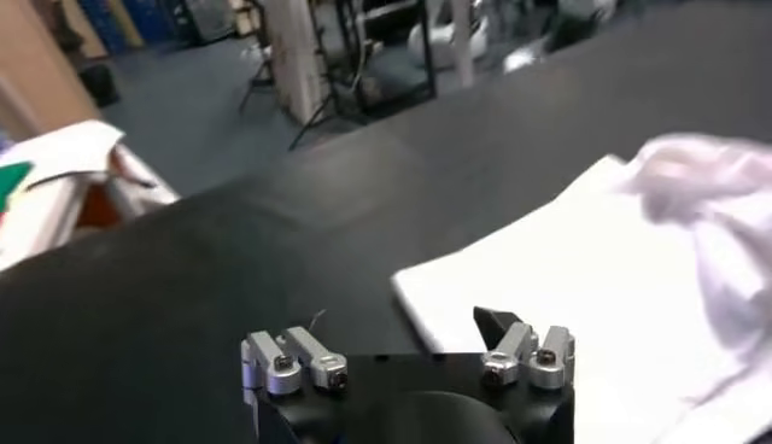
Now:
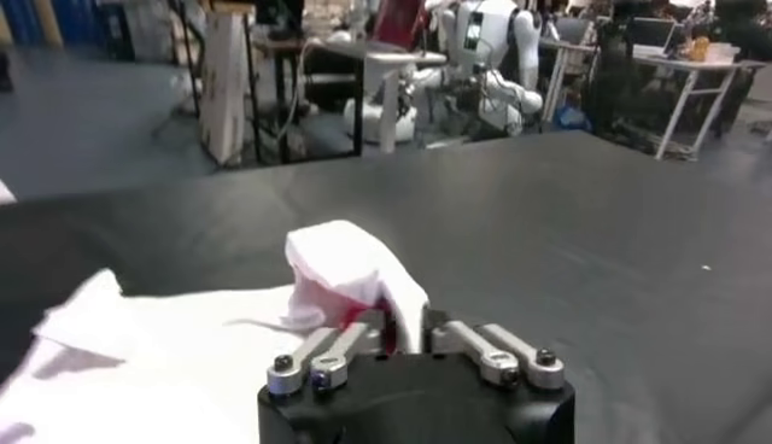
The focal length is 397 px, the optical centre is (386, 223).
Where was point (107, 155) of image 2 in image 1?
[209, 137]
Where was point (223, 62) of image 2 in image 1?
[287, 22]
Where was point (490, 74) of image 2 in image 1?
out of view
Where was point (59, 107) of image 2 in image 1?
[160, 104]
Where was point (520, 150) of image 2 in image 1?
[627, 42]
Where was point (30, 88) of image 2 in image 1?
[133, 93]
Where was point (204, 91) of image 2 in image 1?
[274, 56]
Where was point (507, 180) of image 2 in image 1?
[619, 80]
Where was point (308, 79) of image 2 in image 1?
[367, 15]
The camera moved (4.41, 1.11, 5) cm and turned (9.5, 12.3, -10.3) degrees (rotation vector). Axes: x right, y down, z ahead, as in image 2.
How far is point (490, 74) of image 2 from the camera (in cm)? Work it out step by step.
In image 1: out of view, so can't triangulate
Depth: about 155.8 cm
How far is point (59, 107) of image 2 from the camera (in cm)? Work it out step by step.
In image 1: (160, 104)
Lens distortion: small
Without the rotation = (160, 104) rotated by (-9.5, -12.3, 10.3) degrees = (68, 110)
Disparity in x = 68 - 59 = 9 px, too small to triangulate
Depth: about 337.3 cm
